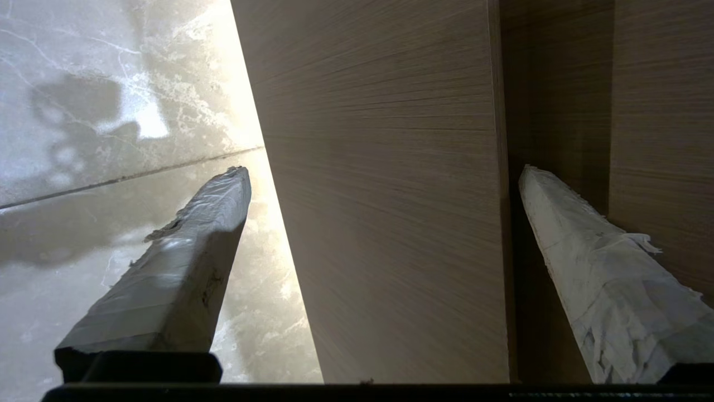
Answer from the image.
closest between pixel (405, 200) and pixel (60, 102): pixel (405, 200)
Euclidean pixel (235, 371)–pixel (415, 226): 511 mm
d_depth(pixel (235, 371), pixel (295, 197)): 273 mm
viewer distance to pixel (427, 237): 152 mm
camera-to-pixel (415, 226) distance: 156 mm
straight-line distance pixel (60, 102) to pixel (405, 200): 436 mm
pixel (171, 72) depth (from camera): 446 mm
